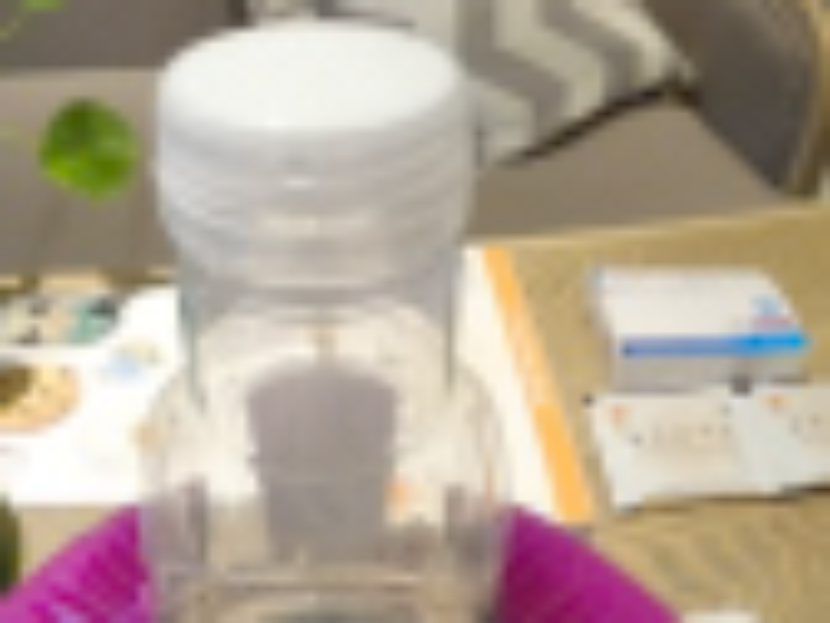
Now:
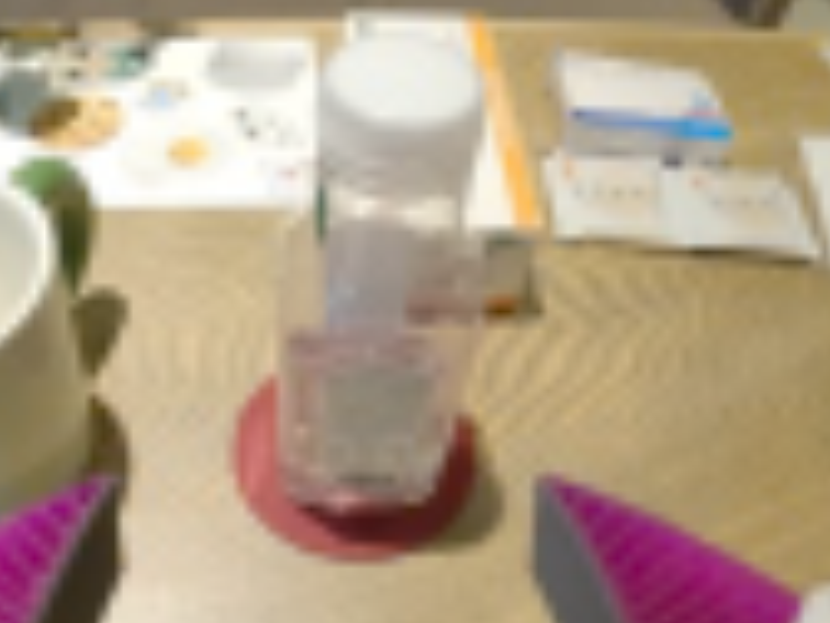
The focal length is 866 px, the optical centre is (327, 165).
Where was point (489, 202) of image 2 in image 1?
[523, 476]
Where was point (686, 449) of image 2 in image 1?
out of view
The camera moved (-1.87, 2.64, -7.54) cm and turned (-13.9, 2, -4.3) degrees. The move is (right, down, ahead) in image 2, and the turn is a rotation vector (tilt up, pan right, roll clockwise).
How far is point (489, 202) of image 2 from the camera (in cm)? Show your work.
Match in image 1: (523, 476)
Lens distortion: too large to triangulate
Depth by eye ≈ 33.8 cm
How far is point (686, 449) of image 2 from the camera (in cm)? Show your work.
Match in image 1: out of view, so can't triangulate
Depth by eye ≈ 30.7 cm
